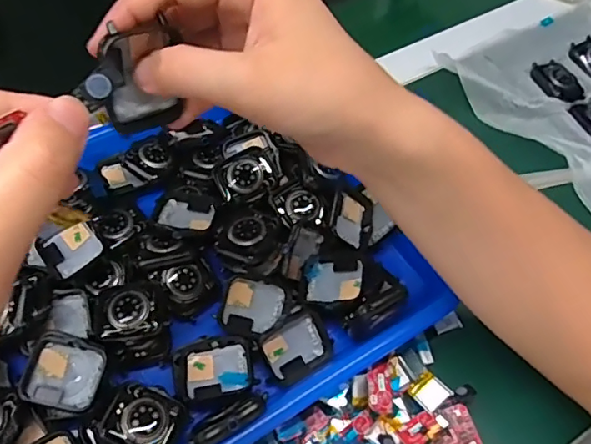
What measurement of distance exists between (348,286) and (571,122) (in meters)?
0.265

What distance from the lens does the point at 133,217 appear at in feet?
1.190

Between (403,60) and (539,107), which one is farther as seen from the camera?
(403,60)

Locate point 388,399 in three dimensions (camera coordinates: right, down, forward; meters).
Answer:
(0.055, 0.106, 0.319)

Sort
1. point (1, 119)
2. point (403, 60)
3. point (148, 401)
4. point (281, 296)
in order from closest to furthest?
point (1, 119), point (148, 401), point (281, 296), point (403, 60)

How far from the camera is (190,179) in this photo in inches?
14.97

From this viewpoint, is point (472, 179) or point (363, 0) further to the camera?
point (363, 0)

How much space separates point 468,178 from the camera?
0.239 meters

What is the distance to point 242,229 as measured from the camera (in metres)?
0.340

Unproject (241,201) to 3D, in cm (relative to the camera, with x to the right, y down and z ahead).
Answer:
(-3.8, -1.4, 36.3)

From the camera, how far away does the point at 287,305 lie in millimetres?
332

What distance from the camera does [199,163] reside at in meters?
0.380

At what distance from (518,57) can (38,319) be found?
1.485 feet

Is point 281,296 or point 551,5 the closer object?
point 281,296

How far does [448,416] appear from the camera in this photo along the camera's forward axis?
32.0 centimetres

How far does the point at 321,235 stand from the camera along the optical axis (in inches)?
14.05

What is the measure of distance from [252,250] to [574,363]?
189 mm

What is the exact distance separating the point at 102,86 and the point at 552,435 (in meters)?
0.346

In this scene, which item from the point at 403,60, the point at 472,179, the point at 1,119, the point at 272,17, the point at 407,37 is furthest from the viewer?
the point at 407,37

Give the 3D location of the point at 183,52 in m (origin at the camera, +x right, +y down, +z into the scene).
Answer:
(-0.042, -0.064, 0.196)

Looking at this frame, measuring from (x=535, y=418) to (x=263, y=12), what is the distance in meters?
0.311

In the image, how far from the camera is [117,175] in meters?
0.388

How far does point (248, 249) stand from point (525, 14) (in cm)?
39.5
